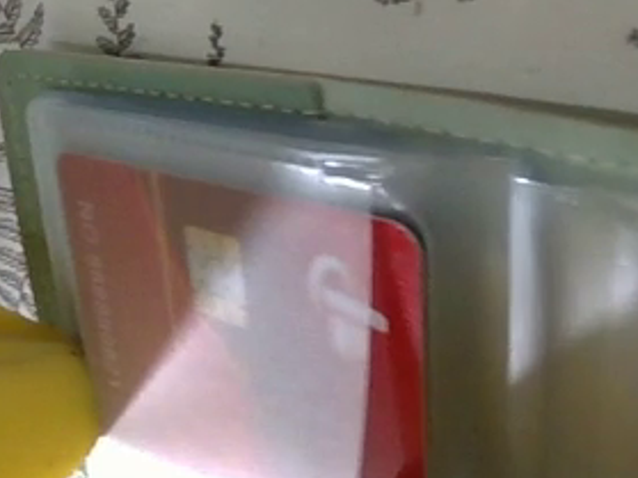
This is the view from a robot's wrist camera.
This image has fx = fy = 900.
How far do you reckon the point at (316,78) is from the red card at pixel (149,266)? 0.032 m
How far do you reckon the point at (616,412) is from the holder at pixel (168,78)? 0.065 m
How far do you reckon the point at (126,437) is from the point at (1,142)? 0.055 m
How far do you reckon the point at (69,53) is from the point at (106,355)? 0.042 m
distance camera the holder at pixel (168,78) 0.110 m
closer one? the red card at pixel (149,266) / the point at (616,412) The point at (616,412)
